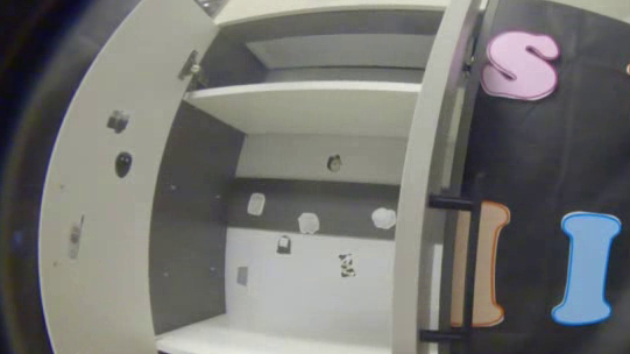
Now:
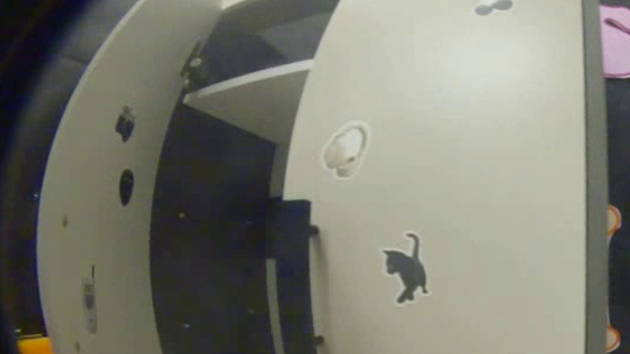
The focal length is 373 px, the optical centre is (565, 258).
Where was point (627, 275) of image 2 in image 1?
[512, 264]
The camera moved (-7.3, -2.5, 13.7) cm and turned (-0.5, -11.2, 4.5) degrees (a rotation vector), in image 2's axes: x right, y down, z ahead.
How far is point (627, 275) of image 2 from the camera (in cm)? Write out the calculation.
In image 1: (512, 264)
Lens distortion: small
Without the rotation = (512, 264) rotated by (0.5, 11.2, -4.5) degrees = (586, 262)
Parallax in x = 586 - 627 = -41 px
Pixels from centre = 586 - 565 = 21 px
Depth = (focal length * move right - pixels from centre * move ahead) / parallax = (373 * (-7.3) - 21 * 13.7) / (-41) = (-2722.9 - 287.7) / (-41) = -3010.6 / (-41) = 73.4 cm
